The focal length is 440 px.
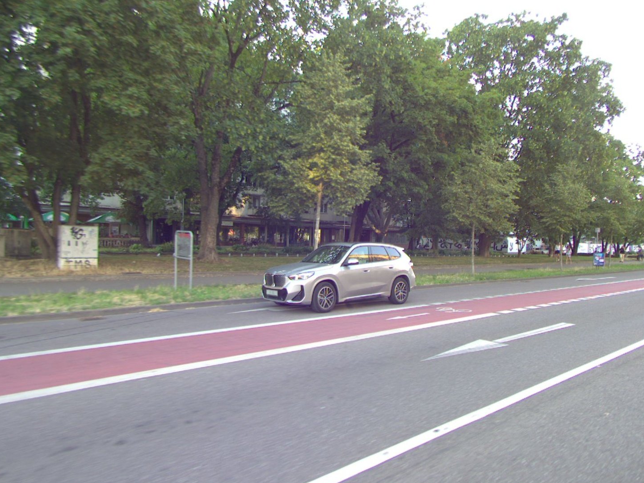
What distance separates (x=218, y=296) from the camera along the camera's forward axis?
11573 mm

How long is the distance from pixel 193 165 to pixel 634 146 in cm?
5845

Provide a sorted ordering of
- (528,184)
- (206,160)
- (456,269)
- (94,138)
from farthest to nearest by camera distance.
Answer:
(528,184) → (456,269) → (206,160) → (94,138)

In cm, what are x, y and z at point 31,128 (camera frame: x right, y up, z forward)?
(-845, 316, 1294)

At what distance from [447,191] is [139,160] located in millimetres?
16517

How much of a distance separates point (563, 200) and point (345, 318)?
2503cm

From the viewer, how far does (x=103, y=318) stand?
8914 mm

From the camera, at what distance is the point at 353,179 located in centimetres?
1429

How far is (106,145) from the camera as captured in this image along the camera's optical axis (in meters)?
12.9

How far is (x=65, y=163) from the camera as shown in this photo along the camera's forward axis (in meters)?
14.7

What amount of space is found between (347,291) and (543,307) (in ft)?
16.1

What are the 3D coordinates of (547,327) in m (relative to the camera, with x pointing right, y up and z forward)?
(4.23, -1.56, 8.30)

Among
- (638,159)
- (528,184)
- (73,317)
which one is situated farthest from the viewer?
(638,159)

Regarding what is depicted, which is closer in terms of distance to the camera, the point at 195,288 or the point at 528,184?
the point at 195,288

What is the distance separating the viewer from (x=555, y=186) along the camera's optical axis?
31.5 meters

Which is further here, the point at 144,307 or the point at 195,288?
the point at 195,288

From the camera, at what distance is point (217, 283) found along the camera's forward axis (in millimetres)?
14327

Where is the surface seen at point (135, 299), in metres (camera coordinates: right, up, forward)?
(-4.51, -1.35, 10.74)

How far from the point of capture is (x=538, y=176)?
3076cm

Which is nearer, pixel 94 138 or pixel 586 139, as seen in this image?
pixel 94 138

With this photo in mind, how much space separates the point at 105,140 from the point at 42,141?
3.44m

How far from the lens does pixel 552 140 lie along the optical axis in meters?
30.1

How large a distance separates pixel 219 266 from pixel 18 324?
10.5 metres
